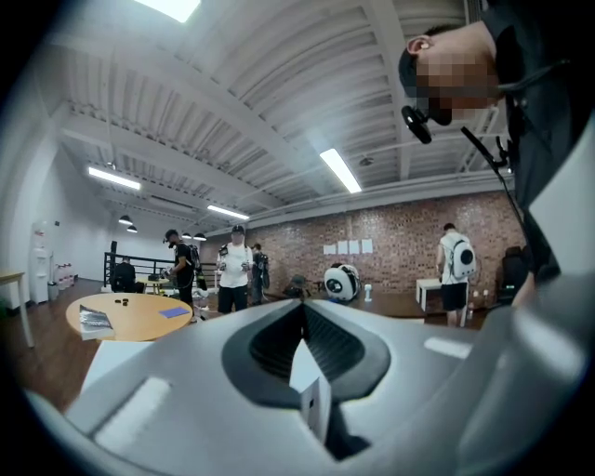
From the viewpoint of this shot, is the surface at (x=417, y=218) under 1 m away? (yes/no)
No
How far is the surface at (x=429, y=207) from where the picture was taken? A rough figure will do. Answer in a sentence.
In this image, the depth of the surface at (x=429, y=207) is roughly 2.2 m.
How far away does the surface at (x=386, y=227) sit from the point where this was shot? A rough figure will do. Answer in a sentence.
The surface at (x=386, y=227) lies at roughly 2.6 m from the camera.
Given the surface at (x=327, y=223) and the surface at (x=200, y=140), return the one farther from the camera. Answer in a sentence.
In this photo, of the surface at (x=327, y=223) and the surface at (x=200, y=140), the more distant one is the surface at (x=327, y=223).
